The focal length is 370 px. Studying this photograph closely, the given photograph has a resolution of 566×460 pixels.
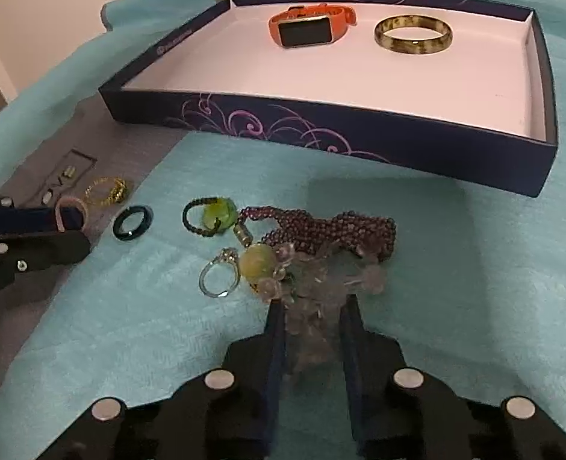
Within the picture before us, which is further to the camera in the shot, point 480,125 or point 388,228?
point 480,125

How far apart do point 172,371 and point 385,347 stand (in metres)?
0.085

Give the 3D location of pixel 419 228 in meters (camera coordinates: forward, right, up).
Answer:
(0.147, 0.057, 0.000)

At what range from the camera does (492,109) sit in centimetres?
18.2

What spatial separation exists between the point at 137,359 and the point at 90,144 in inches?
7.58

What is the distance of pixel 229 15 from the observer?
0.336 m

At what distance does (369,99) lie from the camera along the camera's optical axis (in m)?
0.208

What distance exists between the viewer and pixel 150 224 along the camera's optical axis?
0.186 metres

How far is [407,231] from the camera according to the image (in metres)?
0.148

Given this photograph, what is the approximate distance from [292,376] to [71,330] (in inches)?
4.40

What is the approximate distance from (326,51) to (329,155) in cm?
12.0

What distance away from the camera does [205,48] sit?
1.018ft

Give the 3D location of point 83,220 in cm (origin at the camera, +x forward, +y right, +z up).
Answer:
(19.4, -11.8, 0.5)

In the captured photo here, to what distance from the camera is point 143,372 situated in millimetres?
135

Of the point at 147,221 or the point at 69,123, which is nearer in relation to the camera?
the point at 147,221

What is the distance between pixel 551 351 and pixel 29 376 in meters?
0.227

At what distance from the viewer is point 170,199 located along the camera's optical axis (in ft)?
0.638

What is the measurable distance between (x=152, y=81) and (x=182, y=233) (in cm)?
17.3

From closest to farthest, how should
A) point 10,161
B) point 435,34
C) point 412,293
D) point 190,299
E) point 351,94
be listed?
point 412,293, point 190,299, point 351,94, point 435,34, point 10,161

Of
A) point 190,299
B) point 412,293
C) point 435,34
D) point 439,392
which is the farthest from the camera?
point 435,34

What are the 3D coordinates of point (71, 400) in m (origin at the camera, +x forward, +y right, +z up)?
(0.130, -0.094, -0.075)

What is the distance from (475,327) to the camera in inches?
4.56

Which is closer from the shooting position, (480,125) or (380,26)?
(480,125)
